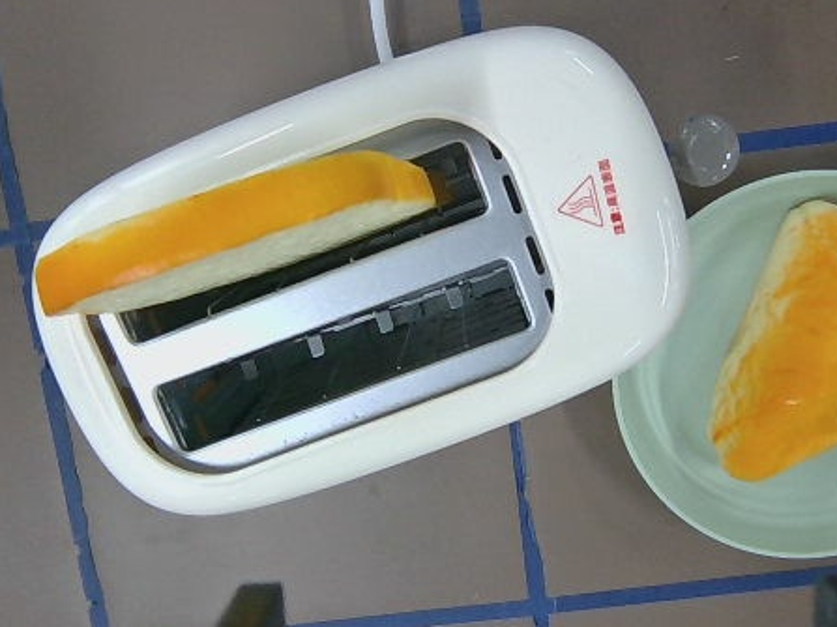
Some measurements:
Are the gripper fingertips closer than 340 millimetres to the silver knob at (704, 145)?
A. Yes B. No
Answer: A
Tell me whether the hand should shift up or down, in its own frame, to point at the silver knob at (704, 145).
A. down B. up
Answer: B
